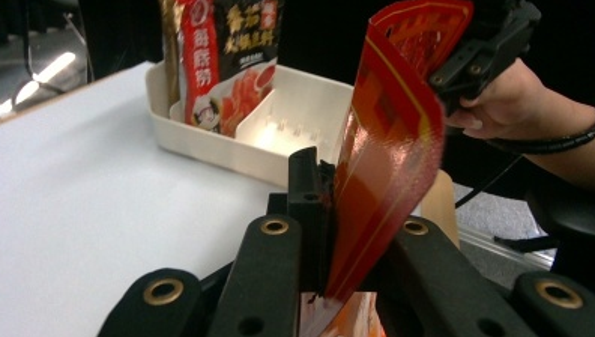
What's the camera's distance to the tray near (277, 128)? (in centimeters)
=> 47.4 centimeters
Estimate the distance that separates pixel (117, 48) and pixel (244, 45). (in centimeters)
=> 121.4 centimeters
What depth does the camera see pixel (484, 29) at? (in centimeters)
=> 19.8 centimeters
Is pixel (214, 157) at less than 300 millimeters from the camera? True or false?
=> false
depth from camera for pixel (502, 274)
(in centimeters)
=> 120.0 centimeters
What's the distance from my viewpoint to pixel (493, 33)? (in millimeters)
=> 198 millimeters
